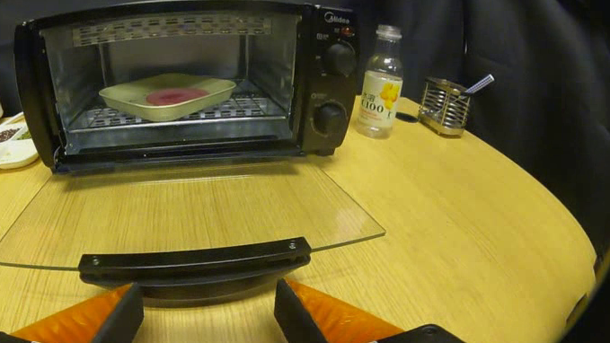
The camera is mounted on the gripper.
**What's nearer the camera in this picture, the black electric oven at (329, 81) or the spot at pixel (133, 317)? Answer in a sentence.**
The spot at pixel (133, 317) is the nearer one.

**What is the depth value of the round wooden table at (450, 233)? Round it. Tell me briefly.**
Approximately 25 centimeters.

**Of the spot at pixel (285, 38) and the spot at pixel (82, 334), which sits deeper in the scene? Answer in a sentence.**
I think the spot at pixel (285, 38).

**What's the z-distance of the spot at pixel (136, 321) from the camera? Round it. Tell me briefly.**
Approximately 11 centimeters.

**The spot at pixel (36, 241) and the spot at pixel (450, 250): which of them is farther from the lens? Tell me briefly.**
The spot at pixel (450, 250).

**depth of the spot at pixel (334, 337)
Round it. Tell me briefly.**
Close to 9 centimeters.

